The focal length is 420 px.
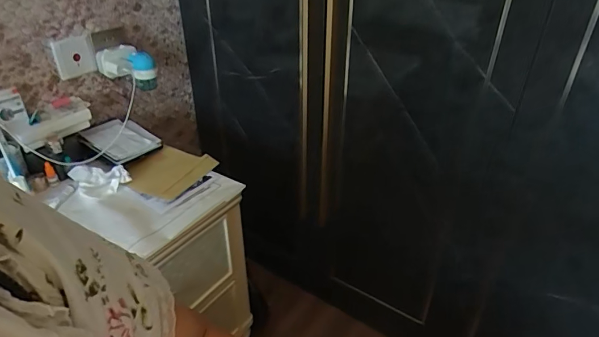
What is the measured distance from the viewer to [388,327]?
1282mm

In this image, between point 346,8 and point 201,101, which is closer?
point 346,8

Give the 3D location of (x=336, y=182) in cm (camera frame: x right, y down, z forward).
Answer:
(11.2, 4.3, 127.3)

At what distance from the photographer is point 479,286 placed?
3.387 feet

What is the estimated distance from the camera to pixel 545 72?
30.16 inches

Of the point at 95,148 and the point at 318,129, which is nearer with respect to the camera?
the point at 95,148

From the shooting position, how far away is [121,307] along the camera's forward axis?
256mm

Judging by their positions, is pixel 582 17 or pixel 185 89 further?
pixel 185 89

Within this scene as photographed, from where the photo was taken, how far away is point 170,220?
0.824 m

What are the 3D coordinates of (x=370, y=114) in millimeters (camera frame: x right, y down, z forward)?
(178, -135, 1037)

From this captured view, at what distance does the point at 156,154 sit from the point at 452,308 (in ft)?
2.838

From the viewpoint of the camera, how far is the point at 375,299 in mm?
1284

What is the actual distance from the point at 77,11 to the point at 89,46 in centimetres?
7.5

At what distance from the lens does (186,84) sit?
122.1 cm

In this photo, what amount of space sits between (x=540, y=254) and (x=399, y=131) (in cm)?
41.3

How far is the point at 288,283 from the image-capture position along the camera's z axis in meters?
1.461

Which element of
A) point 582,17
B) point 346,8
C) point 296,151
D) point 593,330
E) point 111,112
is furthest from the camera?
point 296,151

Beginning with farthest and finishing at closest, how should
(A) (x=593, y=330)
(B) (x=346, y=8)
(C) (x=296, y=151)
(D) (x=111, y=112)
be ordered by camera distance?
(C) (x=296, y=151)
(D) (x=111, y=112)
(A) (x=593, y=330)
(B) (x=346, y=8)

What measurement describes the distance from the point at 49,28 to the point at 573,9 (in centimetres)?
99.1

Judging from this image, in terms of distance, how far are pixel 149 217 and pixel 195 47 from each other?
0.521 metres

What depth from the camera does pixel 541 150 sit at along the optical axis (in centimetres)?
83.5

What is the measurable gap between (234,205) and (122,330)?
24.71 inches

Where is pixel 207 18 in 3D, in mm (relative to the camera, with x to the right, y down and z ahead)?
(-224, -365, 1010)
